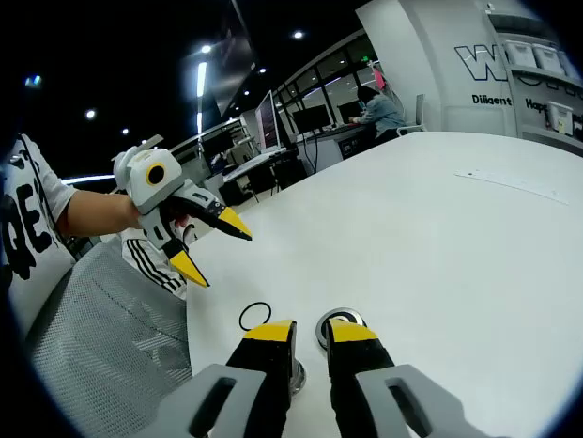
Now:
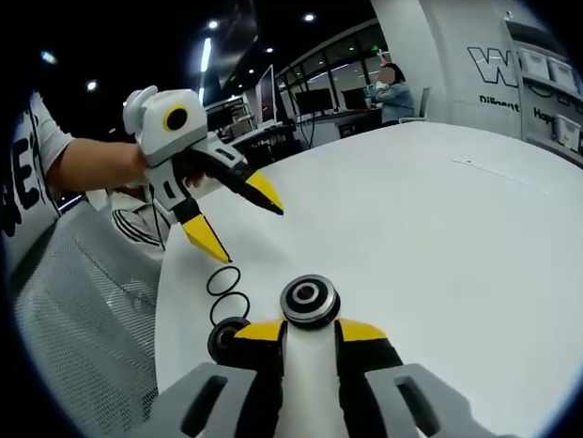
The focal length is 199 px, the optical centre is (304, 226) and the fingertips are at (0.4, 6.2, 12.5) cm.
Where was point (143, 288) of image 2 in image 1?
[171, 325]
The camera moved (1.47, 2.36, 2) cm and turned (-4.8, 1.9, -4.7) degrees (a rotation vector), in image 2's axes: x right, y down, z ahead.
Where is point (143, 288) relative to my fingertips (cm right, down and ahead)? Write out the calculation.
In image 1: (171, 325)
Lens distortion: too large to triangulate
Depth ≈ 21.2 cm
Right of the camera ≈ -24.1 cm
Down from the camera ≈ 9.1 cm
Offset = (right, down, depth) − fingertips = (-24.1, 9.1, 21.2) − (0.4, 6.2, 12.5) = (-24.5, 2.9, 8.7) cm
Between the fingers? no
